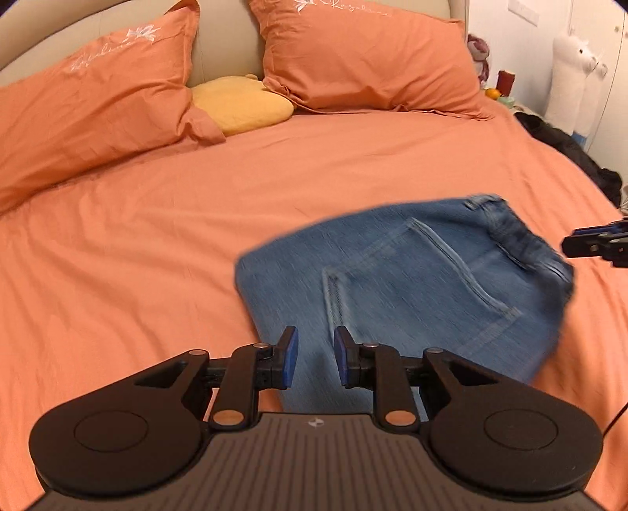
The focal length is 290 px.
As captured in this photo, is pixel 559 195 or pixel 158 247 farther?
pixel 559 195

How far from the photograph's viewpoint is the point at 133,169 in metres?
0.468

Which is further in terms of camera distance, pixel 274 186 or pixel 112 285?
pixel 274 186

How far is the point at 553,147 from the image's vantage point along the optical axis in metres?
0.672

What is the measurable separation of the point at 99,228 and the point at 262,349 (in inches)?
16.19

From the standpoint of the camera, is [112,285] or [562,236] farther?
[562,236]

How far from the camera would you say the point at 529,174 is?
1.593ft

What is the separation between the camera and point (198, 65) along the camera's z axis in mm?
626

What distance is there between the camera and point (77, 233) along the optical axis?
0.353 metres

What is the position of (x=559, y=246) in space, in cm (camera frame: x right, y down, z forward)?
(39.1, -2.5, 34.7)

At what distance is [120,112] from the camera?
44.8cm

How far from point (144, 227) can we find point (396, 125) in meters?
0.532

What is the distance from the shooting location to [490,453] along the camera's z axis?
0.043 m

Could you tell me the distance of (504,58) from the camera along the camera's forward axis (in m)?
1.058

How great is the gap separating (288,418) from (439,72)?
90.1cm

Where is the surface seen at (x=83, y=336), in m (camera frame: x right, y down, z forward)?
(-0.259, 0.083, 0.244)

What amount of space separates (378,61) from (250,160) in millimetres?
462

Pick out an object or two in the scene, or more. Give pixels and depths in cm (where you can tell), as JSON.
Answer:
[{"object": "white plush toy", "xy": [573, 79]}, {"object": "yellow cushion", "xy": [239, 104], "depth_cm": 57.1}]
